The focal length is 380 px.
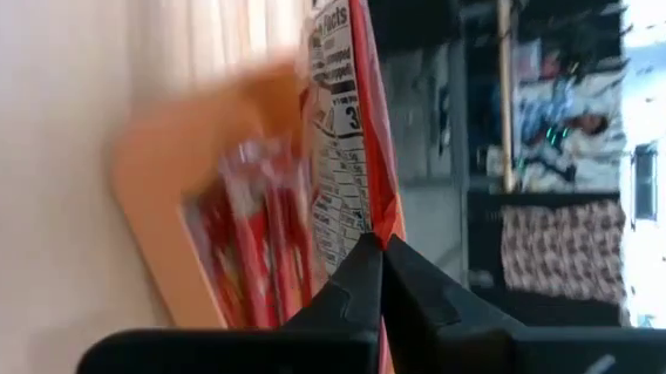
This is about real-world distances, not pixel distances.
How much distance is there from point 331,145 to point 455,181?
9.301 ft

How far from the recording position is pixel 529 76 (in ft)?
9.05

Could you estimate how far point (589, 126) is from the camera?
289.0cm

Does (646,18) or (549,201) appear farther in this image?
(549,201)

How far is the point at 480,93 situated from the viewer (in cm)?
261.2

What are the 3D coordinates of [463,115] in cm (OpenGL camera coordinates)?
(93.5, 51.1, -266.6)

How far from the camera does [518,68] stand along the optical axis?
107.64 inches

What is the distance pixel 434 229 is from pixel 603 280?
1.94 m

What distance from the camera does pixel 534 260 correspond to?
13.433 feet

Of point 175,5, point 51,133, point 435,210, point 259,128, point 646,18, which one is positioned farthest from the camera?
point 435,210

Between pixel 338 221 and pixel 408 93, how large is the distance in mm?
2901

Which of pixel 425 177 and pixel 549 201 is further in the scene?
pixel 549 201

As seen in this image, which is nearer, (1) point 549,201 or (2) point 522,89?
(2) point 522,89

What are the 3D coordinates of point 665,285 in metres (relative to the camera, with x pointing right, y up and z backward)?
(2.745, -0.814, -3.002)

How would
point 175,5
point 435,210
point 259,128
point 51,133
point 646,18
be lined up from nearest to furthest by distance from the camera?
point 51,133, point 175,5, point 259,128, point 646,18, point 435,210

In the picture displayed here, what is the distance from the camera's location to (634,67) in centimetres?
268.4

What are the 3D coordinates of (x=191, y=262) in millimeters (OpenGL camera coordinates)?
(-82, -43, -223)

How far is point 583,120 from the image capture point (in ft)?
9.49

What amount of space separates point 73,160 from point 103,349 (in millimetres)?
231

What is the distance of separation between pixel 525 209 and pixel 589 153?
119.9 centimetres

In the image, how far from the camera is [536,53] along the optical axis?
2.71m

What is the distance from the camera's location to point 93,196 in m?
0.23

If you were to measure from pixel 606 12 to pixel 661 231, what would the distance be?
5.863 feet
